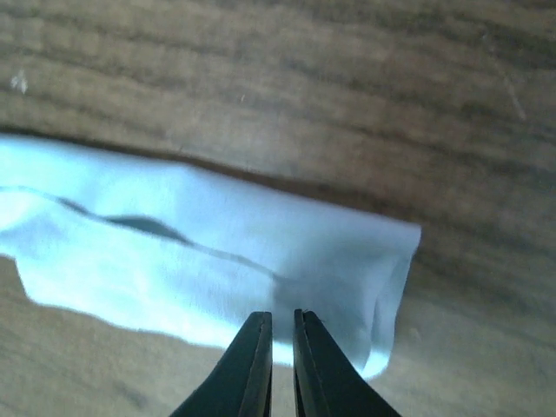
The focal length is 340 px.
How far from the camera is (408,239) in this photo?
0.083 m

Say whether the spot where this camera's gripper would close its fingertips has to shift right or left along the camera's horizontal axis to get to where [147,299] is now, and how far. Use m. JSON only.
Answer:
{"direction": "left", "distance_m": 0.043}

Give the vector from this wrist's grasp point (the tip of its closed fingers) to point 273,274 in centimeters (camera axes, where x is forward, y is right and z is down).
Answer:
(0.0, -0.2, -1.6)

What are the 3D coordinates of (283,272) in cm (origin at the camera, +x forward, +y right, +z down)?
(9.4, 0.2, 1.8)

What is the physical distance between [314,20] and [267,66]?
14mm

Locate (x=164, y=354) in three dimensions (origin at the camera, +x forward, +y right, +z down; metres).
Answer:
(0.124, -0.041, 0.053)

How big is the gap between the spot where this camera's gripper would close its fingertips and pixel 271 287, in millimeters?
12

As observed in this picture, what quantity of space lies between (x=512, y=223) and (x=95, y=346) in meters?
0.146

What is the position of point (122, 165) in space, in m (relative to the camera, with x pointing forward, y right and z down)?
(0.095, -0.043, -0.012)

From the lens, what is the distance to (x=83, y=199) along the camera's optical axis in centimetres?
10.1

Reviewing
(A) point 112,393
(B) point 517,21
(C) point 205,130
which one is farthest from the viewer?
(A) point 112,393

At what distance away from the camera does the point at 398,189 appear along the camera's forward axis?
8.1 centimetres

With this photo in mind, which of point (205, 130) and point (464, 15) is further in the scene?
point (205, 130)

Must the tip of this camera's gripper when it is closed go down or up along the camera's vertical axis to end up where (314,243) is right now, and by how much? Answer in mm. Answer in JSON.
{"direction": "up", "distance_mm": 25}

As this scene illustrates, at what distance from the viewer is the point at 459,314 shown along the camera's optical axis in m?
0.088

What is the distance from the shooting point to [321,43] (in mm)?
74

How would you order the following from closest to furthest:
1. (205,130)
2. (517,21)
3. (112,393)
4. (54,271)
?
(517,21)
(205,130)
(54,271)
(112,393)

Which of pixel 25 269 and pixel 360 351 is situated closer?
pixel 360 351

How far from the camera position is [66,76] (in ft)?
0.306

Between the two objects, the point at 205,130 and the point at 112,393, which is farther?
the point at 112,393

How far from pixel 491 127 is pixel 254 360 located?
6.9 centimetres

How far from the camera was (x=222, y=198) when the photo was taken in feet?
0.298

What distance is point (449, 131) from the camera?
7.3 centimetres

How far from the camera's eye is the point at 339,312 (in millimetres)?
92

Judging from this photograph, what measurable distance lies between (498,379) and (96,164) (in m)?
0.127

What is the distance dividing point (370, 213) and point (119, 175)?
0.070 m

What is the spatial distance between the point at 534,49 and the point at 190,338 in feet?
0.387
